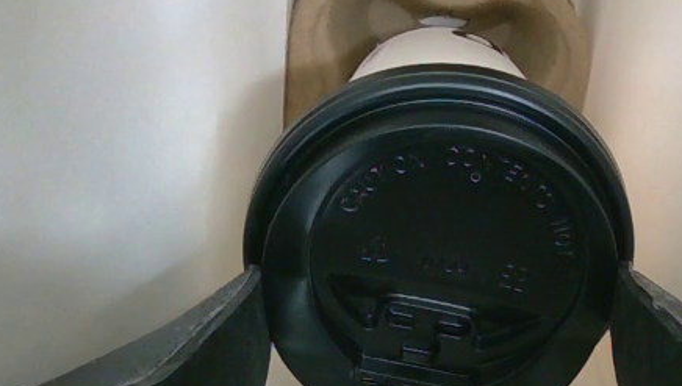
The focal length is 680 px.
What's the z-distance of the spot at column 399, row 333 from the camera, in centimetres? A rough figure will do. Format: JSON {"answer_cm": 14}
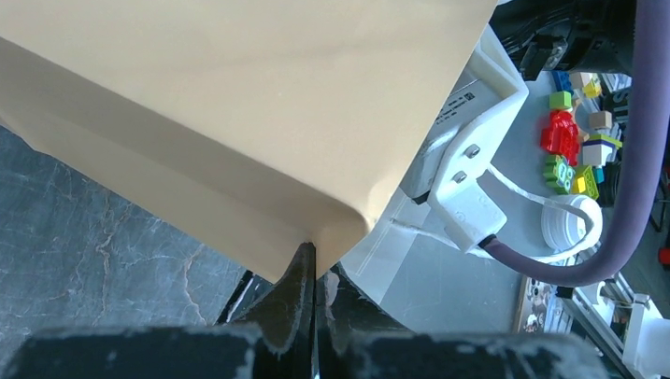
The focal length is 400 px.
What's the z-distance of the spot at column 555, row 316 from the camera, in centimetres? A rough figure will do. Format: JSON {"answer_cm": 67}
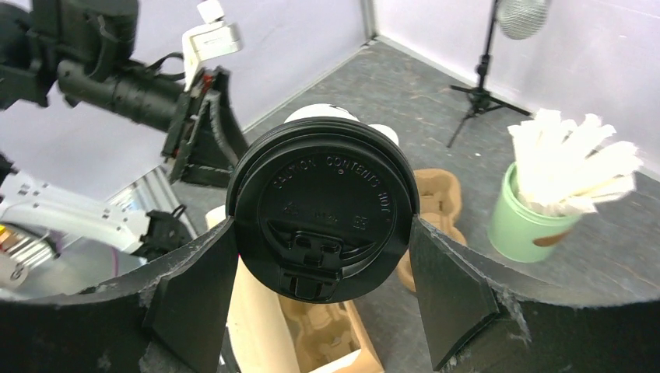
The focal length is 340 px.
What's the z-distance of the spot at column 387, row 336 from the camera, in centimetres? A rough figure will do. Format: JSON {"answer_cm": 54}
